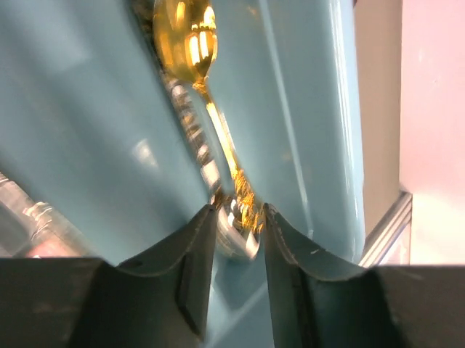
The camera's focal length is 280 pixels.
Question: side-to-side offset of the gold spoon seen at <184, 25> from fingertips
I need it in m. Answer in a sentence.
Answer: Taken left-right from the claw, the gold spoon seen at <184, 25> is located 0.031 m to the left.

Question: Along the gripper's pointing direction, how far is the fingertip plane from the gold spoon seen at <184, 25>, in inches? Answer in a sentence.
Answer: In the gripper's forward direction, the gap from the tips to the gold spoon seen at <184, 25> measures 3.5 in.

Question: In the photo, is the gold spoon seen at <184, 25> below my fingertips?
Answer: No.

